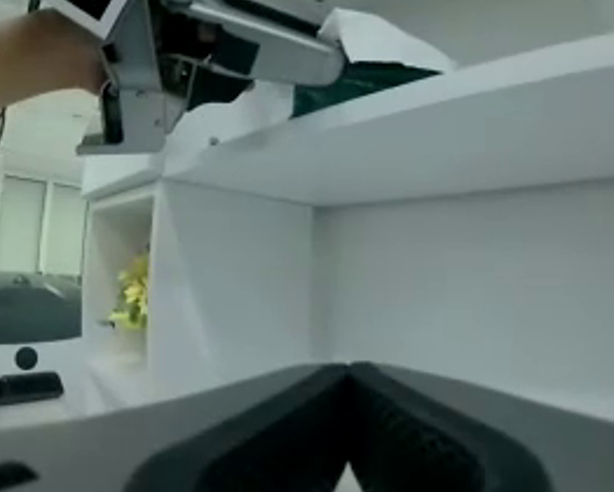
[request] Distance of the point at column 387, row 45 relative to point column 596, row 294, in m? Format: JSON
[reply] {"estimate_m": 0.30}
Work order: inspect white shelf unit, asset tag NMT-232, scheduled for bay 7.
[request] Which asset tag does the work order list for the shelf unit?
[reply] The work order lists asset tag NMT-232.
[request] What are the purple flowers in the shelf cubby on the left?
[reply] They're yellow, not purple.
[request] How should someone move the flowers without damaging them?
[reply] Lift gently from the base, avoiding the petals.
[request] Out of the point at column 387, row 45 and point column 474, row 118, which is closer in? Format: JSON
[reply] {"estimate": "point column 474, row 118"}
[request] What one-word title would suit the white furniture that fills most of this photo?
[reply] Shelf
